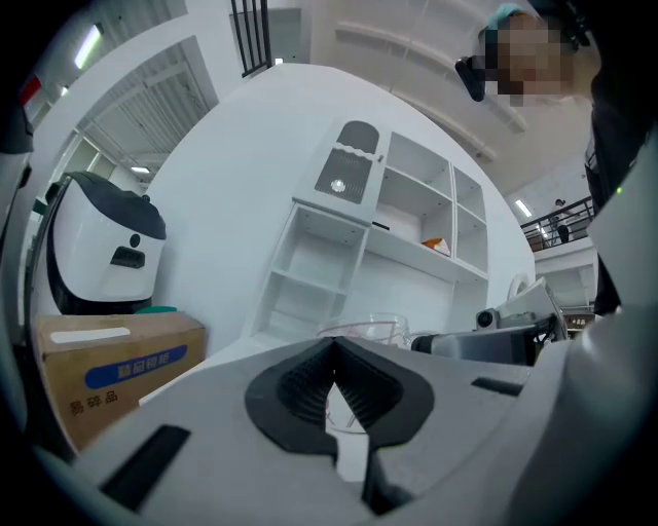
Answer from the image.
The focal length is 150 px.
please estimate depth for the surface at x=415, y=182 Roughly 63.4cm.
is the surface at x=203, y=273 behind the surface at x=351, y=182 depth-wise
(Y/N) Y.
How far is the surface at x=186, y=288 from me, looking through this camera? Approximately 64.9cm.
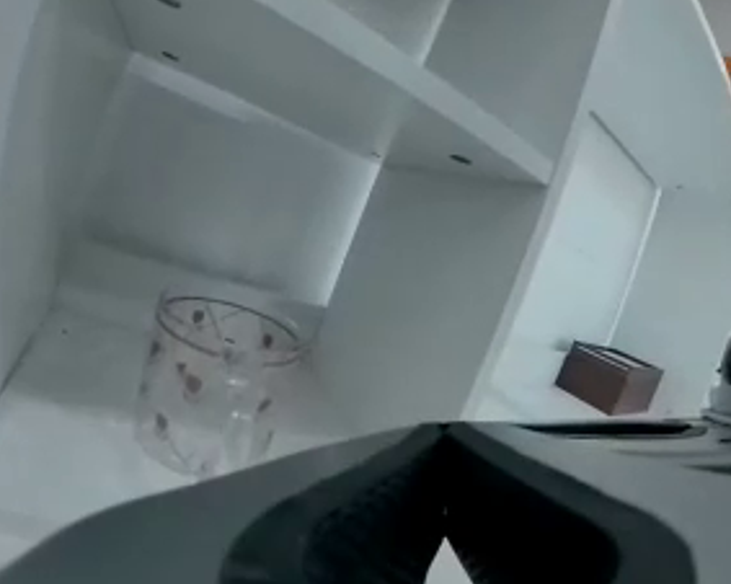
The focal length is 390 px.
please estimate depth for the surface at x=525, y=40 Roughly 25.2cm.
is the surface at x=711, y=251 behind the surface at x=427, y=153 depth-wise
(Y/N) Y.
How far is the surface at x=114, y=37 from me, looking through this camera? Approximately 20.2cm.
